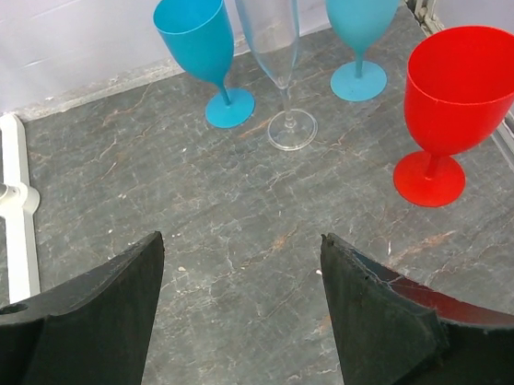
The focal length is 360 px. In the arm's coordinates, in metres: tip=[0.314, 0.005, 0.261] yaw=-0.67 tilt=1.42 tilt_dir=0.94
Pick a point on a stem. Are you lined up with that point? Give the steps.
Stem: pixel (291, 121)
Where the gripper would land if lowered vertically: (302, 342)
Offset right in the image ≈ 0.011 m, ignoring height (the point only appears left of the landing spot because of the viewpoint)
Offset up in the image ≈ 0.274 m
Image right, in the arm's axes = (cos(yaw), sin(yaw)) = (cos(-0.67), sin(-0.67)) = (0.784, -0.621)
Image up, in the arm's axes = (-sin(yaw), cos(yaw)) = (0.621, 0.784)
Move = offset right × image right + offset up × image up = 0.011 × (0.784, -0.621) + 0.274 × (0.621, 0.784) = (0.179, 0.208) m
New position = tip + move = (0.314, 0.005) + (0.179, 0.208) = (0.493, 0.213) m
Distance to move = √(0.179² + 0.208²) = 0.274 m
Lined up (within 0.02 m)? 0.274 ≥ 0.02, so no
